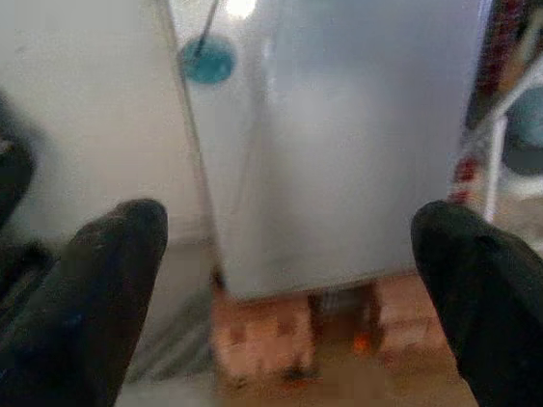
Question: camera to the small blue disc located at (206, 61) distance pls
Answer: 50.0cm

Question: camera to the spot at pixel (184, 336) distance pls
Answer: 98.1cm

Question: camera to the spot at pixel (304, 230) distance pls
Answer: 71.8cm

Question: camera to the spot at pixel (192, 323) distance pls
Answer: 100.7cm

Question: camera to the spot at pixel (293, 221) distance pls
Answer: 69.8cm

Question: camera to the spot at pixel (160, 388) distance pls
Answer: 88.3cm

